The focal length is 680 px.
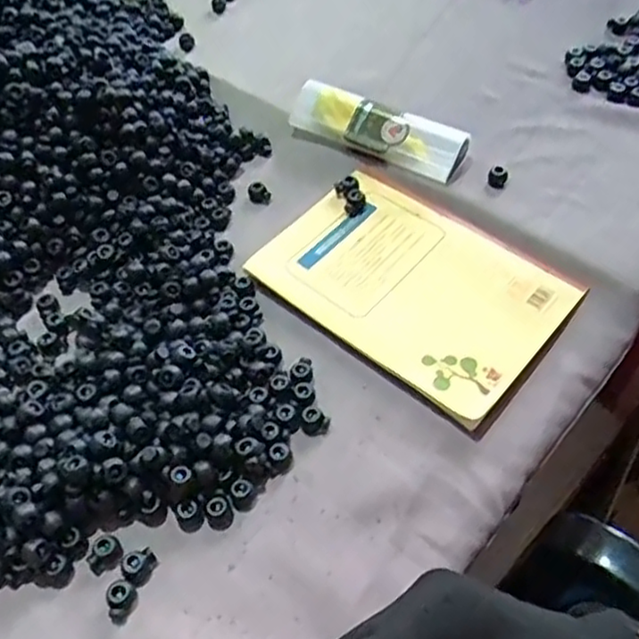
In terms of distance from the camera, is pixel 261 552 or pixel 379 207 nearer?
pixel 261 552

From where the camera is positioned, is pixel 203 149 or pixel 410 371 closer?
pixel 410 371

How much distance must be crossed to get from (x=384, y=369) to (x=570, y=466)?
1.741 ft

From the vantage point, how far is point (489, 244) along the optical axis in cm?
51.4

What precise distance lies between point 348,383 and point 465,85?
31.2cm

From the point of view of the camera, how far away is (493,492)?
1.352 ft

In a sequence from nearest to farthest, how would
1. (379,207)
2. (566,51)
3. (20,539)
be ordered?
(20,539)
(379,207)
(566,51)

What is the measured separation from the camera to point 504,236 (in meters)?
0.517

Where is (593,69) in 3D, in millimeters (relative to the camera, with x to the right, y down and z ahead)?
(249, -228, 621)

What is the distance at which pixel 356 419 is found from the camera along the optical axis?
1.471 ft

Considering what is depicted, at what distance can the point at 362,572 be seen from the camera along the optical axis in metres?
0.383

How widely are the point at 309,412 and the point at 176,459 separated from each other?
0.088 m

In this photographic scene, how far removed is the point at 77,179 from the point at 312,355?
0.791 ft

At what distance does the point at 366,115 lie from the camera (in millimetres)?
576

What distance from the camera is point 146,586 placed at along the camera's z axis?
15.21 inches

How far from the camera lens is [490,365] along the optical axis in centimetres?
45.0

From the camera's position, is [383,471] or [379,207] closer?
[383,471]

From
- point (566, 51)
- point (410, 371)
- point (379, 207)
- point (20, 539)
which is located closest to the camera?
point (20, 539)

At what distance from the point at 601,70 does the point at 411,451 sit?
0.410m

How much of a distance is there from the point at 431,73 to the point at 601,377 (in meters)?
0.329

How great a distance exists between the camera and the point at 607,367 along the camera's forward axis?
1.535 feet

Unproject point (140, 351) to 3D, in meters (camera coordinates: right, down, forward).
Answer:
(-0.120, 0.021, 0.457)

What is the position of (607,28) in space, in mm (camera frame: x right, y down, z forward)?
(281, -284, 667)
